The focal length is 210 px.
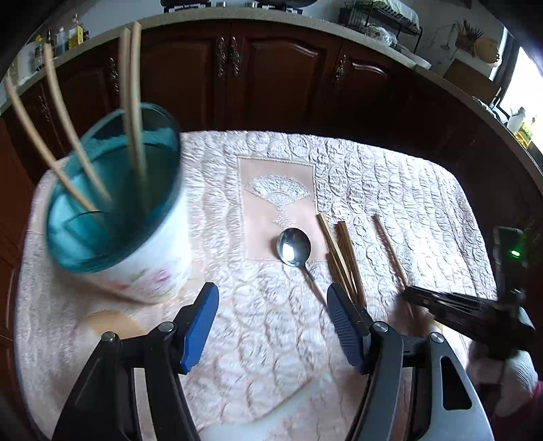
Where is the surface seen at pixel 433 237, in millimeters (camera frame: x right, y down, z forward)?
(282, 7, 282)

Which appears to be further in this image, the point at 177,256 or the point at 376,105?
the point at 376,105

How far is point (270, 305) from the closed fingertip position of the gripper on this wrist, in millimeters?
72

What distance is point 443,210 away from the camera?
0.984 feet

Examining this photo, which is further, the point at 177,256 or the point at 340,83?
the point at 340,83

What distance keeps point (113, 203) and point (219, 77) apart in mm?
677

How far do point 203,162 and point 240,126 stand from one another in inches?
24.90

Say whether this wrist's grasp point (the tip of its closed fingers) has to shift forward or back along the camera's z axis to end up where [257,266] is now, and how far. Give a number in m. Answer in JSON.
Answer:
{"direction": "forward", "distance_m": 0.083}

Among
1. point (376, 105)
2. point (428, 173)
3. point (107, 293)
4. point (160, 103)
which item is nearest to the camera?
point (107, 293)

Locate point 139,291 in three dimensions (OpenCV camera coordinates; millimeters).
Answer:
(-98, 43, 128)

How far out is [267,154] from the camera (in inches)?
9.99

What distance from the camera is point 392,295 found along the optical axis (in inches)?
8.44

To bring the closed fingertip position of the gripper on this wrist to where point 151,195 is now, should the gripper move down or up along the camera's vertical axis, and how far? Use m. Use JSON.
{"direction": "up", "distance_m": 0.064}

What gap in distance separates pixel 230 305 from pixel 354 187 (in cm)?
22.6

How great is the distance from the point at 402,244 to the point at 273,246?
192mm

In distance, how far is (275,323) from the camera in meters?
0.184

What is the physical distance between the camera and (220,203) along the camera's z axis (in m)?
0.244

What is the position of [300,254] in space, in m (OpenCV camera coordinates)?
(0.032, 0.023, 0.225)

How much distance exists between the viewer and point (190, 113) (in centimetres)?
66.3

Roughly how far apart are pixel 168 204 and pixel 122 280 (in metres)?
0.055

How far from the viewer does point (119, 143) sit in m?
0.128

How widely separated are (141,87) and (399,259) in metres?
0.888

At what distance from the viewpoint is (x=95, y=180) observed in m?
0.125

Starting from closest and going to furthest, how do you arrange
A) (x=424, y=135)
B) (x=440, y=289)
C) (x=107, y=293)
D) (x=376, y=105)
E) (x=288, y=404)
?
(x=288, y=404) < (x=107, y=293) < (x=440, y=289) < (x=424, y=135) < (x=376, y=105)

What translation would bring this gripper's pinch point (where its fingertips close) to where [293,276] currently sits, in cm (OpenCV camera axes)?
(2.4, 1.0, 8.3)

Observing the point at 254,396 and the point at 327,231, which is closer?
the point at 254,396

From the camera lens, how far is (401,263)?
0.242m
